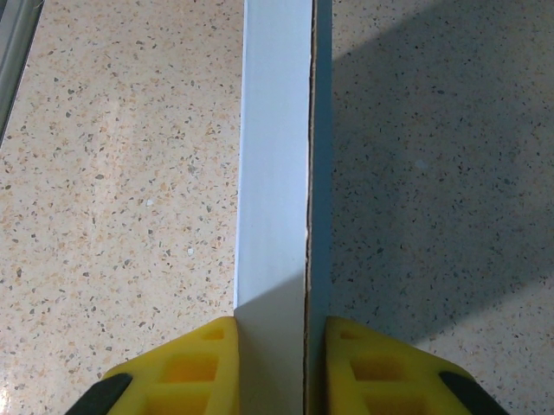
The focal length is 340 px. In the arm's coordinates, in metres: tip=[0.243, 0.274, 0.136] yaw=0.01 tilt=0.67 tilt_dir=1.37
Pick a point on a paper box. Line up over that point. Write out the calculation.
Paper box: at (273, 173)
Going straight down, the gripper lands at: (283, 336)
Offset right in the picture: about -0.004 m
Offset up in the picture: about 0.043 m
Picture right, in the arm's axes = (cos(yaw), sin(yaw)) = (cos(0.01), sin(0.01)) = (1.000, 0.010)
Picture up, in the arm's axes = (-sin(yaw), cos(yaw)) = (-0.010, 1.000)
Move = offset right * picture right + offset up * picture up = -0.004 * (1.000, 0.010) + 0.043 * (-0.010, 1.000) = (-0.004, 0.043) m
Target = tip + move = (0.243, 0.274) + (-0.004, 0.043) = (0.239, 0.317) m
Length of the move = sqrt((-0.004)^2 + 0.043^2) = 0.043 m
Lined up already (within 0.02 m)? 0.043 >= 0.02, so no
